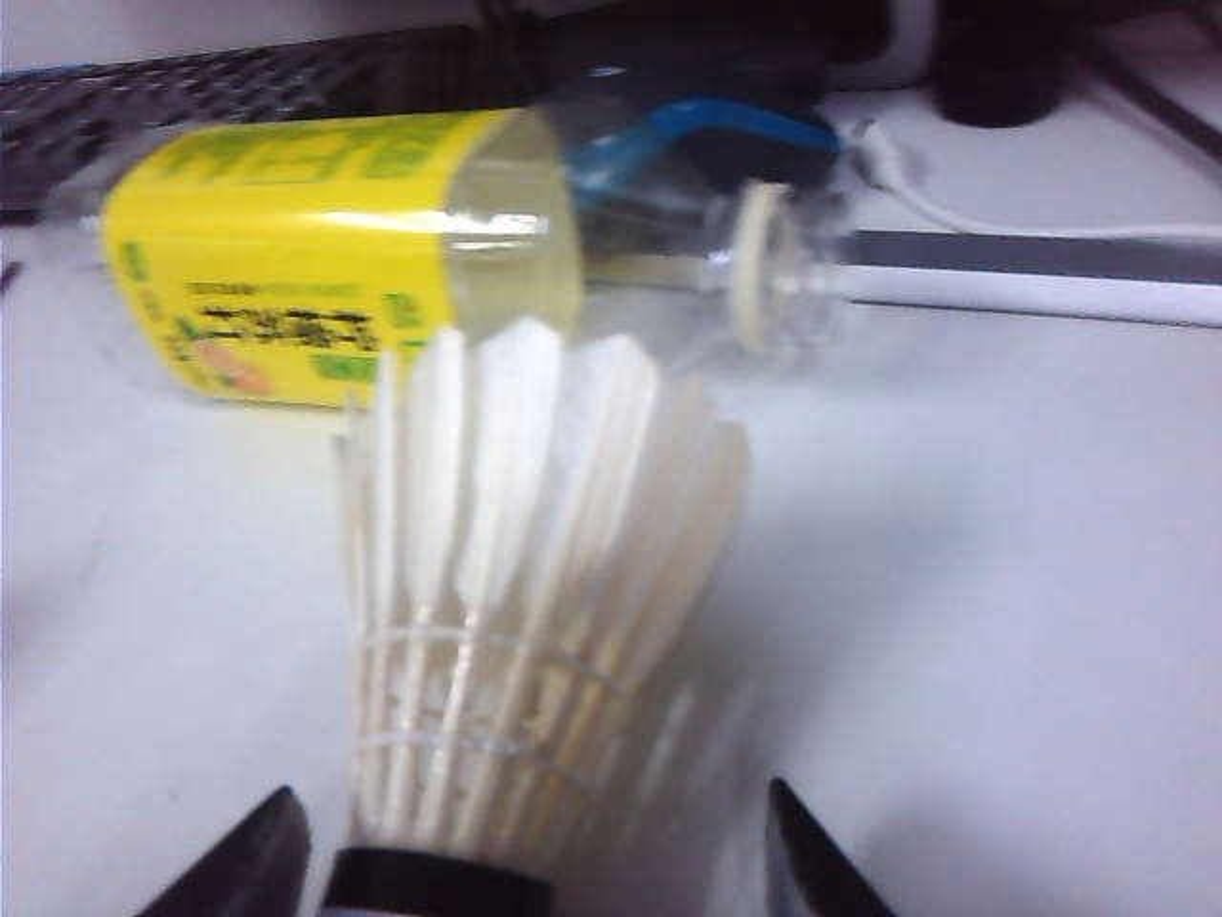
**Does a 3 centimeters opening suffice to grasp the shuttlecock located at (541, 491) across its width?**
Nope

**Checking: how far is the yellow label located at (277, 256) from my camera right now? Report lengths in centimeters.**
17 centimeters

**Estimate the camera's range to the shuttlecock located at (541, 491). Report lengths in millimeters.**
102 millimeters

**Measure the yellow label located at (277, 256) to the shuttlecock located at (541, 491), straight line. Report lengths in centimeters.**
10 centimeters

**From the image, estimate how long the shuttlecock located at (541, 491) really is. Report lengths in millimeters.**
60 millimeters

